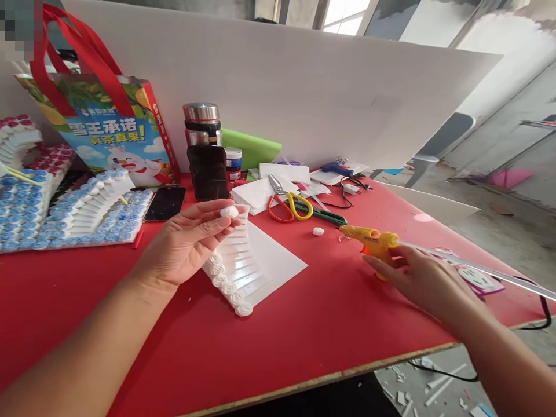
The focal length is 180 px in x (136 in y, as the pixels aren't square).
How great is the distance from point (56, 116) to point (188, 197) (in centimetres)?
28.0

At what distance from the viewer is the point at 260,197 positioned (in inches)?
17.13

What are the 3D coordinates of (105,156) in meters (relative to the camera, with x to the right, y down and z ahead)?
(-0.360, -0.144, 0.327)

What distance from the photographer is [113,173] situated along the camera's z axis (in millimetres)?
319

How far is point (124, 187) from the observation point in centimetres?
32.2

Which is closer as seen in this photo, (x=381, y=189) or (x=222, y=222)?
(x=222, y=222)

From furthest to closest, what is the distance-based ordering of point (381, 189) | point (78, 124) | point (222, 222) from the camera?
point (381, 189)
point (78, 124)
point (222, 222)

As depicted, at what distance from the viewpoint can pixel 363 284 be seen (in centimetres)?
31.6

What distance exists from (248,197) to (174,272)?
0.281m

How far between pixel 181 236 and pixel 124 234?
0.685ft

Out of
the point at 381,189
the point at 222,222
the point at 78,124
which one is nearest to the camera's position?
the point at 222,222

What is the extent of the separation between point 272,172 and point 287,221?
21.3 centimetres

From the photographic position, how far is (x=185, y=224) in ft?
0.680

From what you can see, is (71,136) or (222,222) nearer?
(222,222)

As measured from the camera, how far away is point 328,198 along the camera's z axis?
1.699 ft

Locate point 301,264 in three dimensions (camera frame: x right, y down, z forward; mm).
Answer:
(38, 126, 313)

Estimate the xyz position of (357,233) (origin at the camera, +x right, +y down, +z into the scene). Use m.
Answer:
(0.139, 0.060, 0.342)

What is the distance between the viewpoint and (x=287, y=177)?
51.5 cm

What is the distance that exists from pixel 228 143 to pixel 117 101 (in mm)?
255

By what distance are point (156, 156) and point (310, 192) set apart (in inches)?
15.55

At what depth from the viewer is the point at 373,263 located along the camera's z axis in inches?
11.67

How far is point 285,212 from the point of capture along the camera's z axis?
0.424 metres
